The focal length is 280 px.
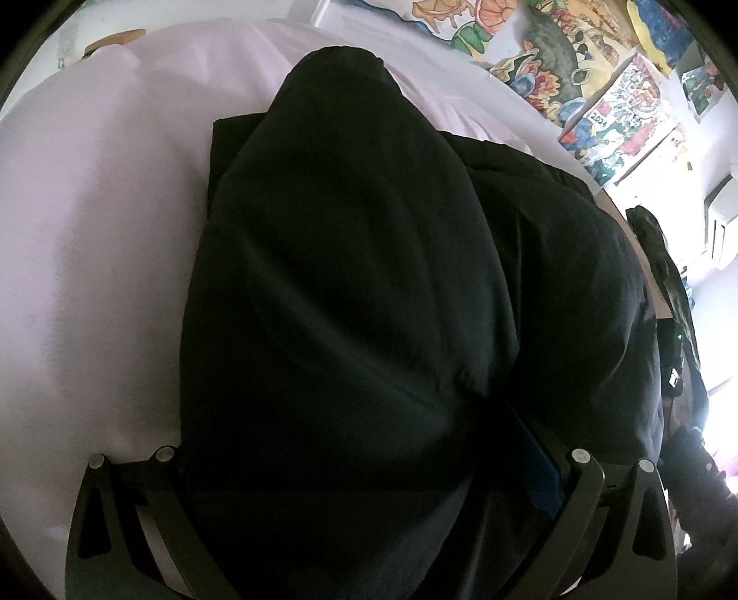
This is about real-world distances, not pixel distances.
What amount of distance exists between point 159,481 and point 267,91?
208 mm

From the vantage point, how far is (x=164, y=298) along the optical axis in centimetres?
8.3

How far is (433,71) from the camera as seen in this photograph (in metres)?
0.344

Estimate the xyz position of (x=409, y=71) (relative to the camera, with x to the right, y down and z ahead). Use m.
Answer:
(0.058, -0.348, 0.298)

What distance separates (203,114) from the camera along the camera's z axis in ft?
0.335

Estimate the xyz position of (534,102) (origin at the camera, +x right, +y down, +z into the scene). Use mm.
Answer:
(330, -418, 376)

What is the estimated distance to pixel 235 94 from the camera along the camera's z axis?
0.118 meters

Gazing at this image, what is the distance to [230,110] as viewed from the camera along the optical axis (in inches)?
4.55

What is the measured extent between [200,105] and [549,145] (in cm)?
67.4

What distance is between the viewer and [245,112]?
12.2cm

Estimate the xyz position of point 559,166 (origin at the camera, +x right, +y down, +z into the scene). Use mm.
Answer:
(466, -356, 511)

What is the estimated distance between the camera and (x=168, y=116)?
0.280 ft

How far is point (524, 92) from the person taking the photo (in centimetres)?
36.0

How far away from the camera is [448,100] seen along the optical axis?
30.2cm
